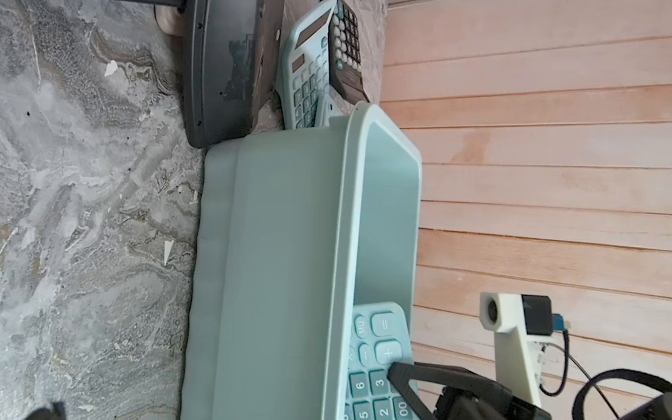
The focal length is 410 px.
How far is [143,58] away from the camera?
0.256 meters

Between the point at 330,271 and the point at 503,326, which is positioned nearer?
the point at 330,271

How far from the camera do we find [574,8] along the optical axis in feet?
2.487

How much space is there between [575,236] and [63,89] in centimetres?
76.6

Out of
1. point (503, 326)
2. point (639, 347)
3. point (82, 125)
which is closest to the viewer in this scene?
point (82, 125)

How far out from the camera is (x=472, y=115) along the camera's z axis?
2.644 feet

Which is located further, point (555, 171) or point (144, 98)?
point (555, 171)

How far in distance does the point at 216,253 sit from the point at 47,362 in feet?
0.424

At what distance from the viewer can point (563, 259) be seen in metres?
0.752

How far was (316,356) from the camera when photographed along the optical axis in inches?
9.84

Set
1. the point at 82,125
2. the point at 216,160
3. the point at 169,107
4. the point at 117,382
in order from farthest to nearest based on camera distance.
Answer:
the point at 216,160 → the point at 169,107 → the point at 117,382 → the point at 82,125

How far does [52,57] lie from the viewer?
0.196 metres

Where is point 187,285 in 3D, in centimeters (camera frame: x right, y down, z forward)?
(-12.3, 5.8, 31.7)

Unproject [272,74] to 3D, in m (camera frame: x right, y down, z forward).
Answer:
(-0.062, -0.119, 0.371)

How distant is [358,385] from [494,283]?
1.637 feet

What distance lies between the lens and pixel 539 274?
30.03 inches

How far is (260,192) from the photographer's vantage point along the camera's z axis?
282mm

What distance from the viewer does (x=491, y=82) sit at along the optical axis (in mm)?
797

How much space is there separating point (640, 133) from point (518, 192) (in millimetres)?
182

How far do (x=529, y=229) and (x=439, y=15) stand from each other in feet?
1.342

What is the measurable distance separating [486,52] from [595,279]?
39.9 cm

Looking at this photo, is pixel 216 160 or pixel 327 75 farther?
pixel 327 75

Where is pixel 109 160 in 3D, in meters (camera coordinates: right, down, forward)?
(-0.147, -0.030, 0.238)
